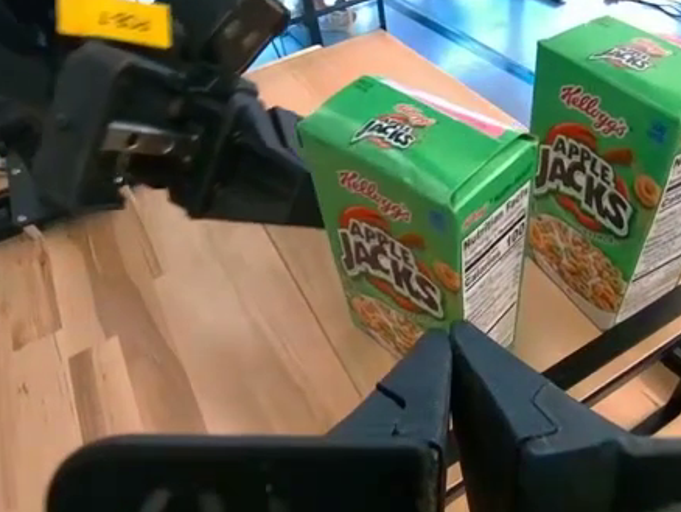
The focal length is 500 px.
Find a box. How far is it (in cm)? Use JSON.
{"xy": [647, 103], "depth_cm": 16.6}
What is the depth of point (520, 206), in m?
0.162
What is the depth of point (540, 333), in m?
0.247
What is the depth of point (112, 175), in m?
0.189
